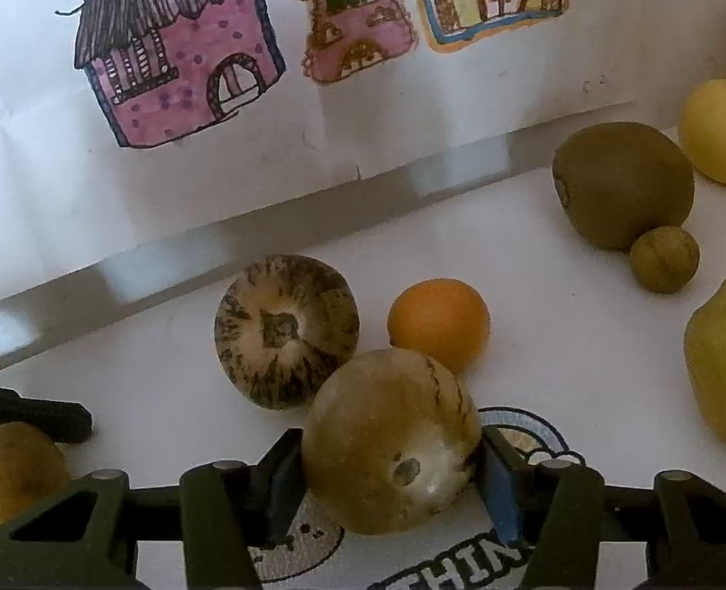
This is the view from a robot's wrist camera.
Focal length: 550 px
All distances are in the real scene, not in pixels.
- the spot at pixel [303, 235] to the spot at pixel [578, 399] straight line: 149 mm
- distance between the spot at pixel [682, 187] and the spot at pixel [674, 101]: 127 mm
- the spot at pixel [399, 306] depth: 194 mm
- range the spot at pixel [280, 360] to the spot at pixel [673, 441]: 135 mm
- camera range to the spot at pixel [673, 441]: 159 mm
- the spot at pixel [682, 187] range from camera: 208 mm
